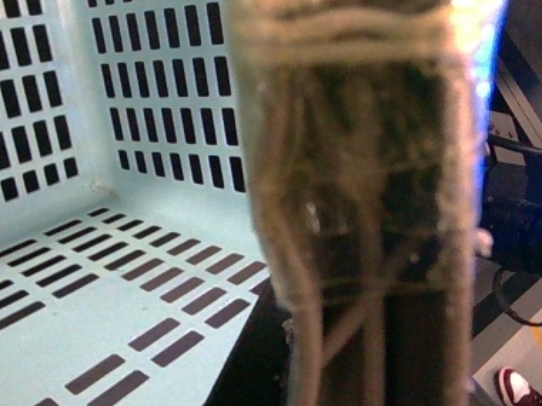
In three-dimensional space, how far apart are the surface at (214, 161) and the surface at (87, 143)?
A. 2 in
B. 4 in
B. 4 in
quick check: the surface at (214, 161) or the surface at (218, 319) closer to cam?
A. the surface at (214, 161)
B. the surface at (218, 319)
B. the surface at (218, 319)
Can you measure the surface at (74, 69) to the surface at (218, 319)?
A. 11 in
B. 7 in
B. 7 in
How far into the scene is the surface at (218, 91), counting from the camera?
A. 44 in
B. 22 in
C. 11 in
C. 11 in
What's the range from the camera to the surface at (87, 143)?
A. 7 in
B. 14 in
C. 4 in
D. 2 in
B. 14 in
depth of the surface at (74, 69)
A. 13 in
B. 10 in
A. 13 in
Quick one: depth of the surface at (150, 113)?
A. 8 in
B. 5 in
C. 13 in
C. 13 in
